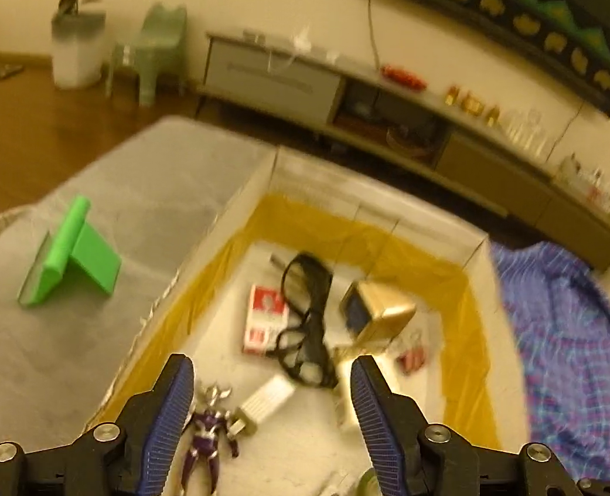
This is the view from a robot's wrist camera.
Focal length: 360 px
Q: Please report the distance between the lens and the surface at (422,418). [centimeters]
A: Around 8.4 cm.
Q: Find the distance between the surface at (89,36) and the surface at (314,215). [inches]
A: Around 81.0 in.
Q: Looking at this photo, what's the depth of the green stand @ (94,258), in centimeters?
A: Around 28.8 cm.
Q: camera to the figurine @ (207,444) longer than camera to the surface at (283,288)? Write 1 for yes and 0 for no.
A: 0
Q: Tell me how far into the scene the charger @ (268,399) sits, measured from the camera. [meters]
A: Around 0.244 m.
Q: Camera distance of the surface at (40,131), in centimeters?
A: Around 128.4 cm.
